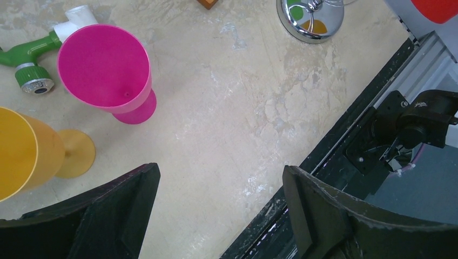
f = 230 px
(1) To set a cup down right next to the yellow cup, which side of the image should it go on, left or right?
Solution: Left.
(2) Would a leftward sideways sweep of the gripper, in the camera's view, be the direction that could clip the yellow cup?
Solution: Yes.
